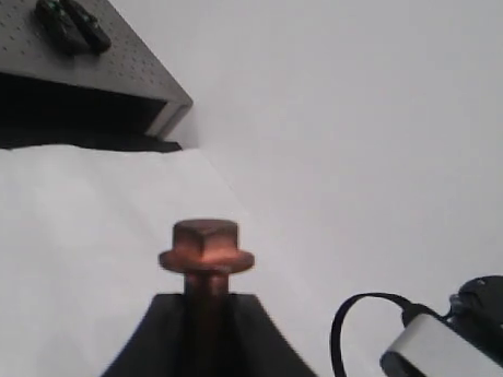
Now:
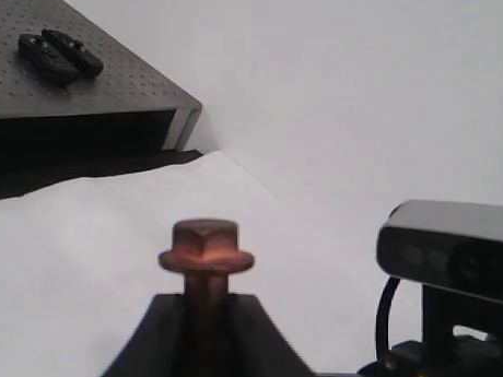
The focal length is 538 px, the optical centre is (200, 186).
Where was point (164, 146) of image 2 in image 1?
[147, 132]
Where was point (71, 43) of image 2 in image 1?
[86, 16]
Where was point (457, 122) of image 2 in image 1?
[417, 175]
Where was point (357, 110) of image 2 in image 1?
[332, 143]
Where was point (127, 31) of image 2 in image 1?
[138, 15]
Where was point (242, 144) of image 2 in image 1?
[221, 149]
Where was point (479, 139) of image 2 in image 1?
[432, 194]
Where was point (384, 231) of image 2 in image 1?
moved
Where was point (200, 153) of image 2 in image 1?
[180, 147]
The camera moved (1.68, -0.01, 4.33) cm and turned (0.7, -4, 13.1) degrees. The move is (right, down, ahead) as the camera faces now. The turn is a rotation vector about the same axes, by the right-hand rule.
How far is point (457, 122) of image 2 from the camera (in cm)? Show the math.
In image 1: (417, 175)
Lens distortion: small
Corrected for the turn = (417, 175) rotated by (-0.7, 4, -13.1) degrees = (454, 127)
Shift in y = 127 - 122 = 5 px, too small to triangulate
Depth by eye ≈ 64.9 cm
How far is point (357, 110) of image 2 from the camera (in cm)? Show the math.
In image 1: (332, 143)
Lens distortion: small
Corrected for the turn = (332, 143) rotated by (-0.7, 4, -13.1) degrees = (359, 115)
Shift in y = 115 - 110 = 5 px, too small to triangulate
Depth by eye ≈ 72.0 cm
